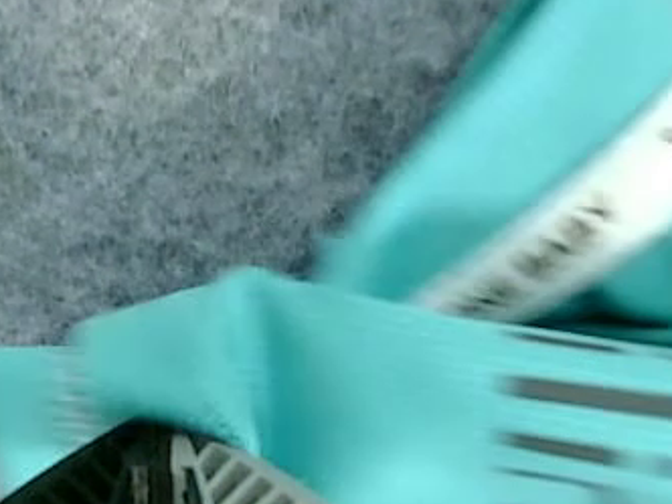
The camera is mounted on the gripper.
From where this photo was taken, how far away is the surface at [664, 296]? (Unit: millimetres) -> The depth is 121 millimeters.
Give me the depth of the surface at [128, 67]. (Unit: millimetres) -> Estimated at 123 millimeters.
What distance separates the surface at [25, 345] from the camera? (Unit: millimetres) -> Roughly 130 millimeters from the viewpoint.
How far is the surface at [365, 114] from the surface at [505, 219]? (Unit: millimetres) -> My estimate is 26 millimeters.
